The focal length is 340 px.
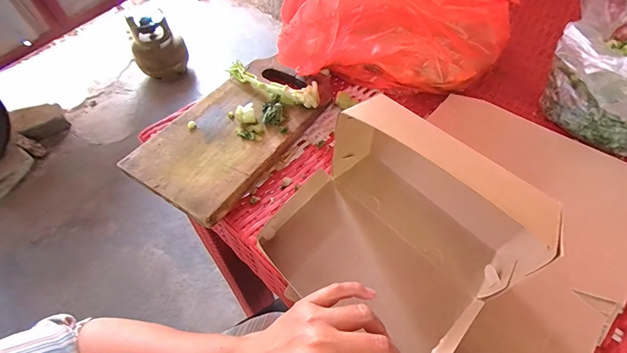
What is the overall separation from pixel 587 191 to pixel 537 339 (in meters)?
0.188

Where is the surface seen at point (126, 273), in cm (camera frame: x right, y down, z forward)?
(-63.2, 32.8, 115.4)

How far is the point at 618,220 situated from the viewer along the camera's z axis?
35.3 cm

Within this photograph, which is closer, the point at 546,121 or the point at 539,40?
the point at 546,121

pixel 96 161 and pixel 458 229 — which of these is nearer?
pixel 458 229

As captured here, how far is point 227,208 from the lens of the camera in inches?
14.93

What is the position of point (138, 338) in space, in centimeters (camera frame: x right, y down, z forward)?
(-16.1, 15.0, 31.6)

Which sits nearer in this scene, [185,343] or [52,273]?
[185,343]

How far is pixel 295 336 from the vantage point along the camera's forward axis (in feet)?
0.828

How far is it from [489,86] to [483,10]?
11.0 centimetres

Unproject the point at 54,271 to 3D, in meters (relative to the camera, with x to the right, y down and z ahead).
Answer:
(-0.883, 0.324, 1.169)

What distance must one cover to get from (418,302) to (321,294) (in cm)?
9.4

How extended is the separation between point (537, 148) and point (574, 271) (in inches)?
6.35

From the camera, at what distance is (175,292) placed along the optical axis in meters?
1.106

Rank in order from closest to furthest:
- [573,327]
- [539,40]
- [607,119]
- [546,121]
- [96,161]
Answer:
1. [573,327]
2. [607,119]
3. [546,121]
4. [539,40]
5. [96,161]

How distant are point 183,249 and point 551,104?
1123mm

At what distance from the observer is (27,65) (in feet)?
6.065

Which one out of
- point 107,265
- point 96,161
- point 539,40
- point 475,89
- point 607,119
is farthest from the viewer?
point 96,161

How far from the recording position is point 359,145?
347 millimetres

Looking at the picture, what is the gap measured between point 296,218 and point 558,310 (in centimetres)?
25.4

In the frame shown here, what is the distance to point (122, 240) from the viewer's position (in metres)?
1.210

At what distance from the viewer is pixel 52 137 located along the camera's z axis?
4.700ft

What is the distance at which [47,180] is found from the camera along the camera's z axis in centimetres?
132.8
